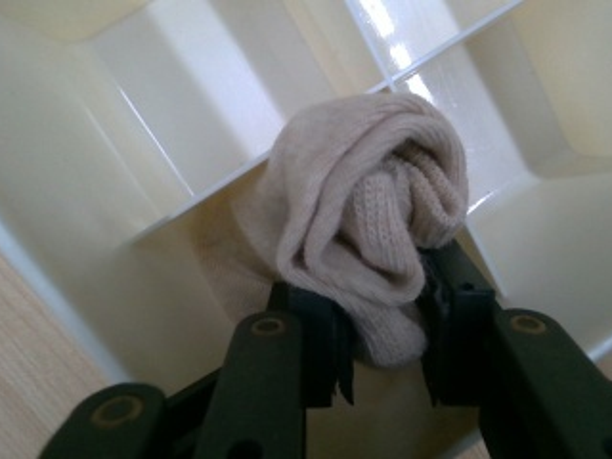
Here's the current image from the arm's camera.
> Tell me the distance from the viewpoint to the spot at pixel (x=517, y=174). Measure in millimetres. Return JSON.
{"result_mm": 141}
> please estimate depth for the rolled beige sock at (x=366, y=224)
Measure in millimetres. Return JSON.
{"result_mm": 75}
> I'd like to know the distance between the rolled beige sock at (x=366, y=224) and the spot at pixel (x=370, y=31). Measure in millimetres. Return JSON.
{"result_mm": 82}
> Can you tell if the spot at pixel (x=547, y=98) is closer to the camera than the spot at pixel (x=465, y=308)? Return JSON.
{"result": false}
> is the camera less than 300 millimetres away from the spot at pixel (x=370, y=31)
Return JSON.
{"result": true}
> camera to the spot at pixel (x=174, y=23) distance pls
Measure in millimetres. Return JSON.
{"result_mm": 126}
